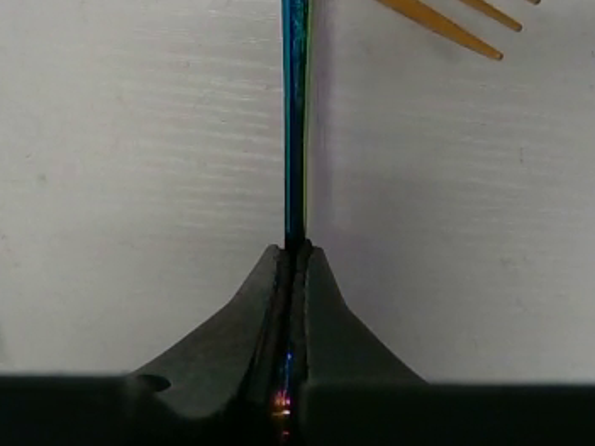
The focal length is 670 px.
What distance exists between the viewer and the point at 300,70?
0.14 metres

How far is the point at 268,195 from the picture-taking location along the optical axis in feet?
0.53

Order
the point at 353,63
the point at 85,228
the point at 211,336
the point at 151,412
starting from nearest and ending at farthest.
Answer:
the point at 151,412, the point at 211,336, the point at 353,63, the point at 85,228

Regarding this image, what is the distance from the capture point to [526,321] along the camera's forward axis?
0.16 meters

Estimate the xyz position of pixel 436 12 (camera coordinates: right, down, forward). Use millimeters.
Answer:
(30, -46, 141)

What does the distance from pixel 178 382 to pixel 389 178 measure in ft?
0.30

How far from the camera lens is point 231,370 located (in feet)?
0.27

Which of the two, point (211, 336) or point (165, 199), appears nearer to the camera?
point (211, 336)

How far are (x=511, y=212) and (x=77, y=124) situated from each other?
0.11 meters

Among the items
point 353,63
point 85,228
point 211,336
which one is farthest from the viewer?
point 85,228

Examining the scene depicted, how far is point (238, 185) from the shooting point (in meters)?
0.16

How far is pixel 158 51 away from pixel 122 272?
0.191ft

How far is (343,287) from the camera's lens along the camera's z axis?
0.17 m

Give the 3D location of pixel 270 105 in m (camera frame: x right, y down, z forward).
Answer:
(-0.006, -0.027, 0.154)

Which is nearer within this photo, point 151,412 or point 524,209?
point 151,412

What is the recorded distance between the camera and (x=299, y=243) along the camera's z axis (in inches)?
6.08

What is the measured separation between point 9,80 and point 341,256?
0.09m

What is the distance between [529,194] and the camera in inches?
6.01

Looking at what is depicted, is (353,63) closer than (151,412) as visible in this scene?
No

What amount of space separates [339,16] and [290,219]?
0.05 m

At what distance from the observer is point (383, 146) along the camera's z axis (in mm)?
154

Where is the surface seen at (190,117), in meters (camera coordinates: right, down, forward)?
(-0.025, -0.025, 0.158)

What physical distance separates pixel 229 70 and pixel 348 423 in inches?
5.08
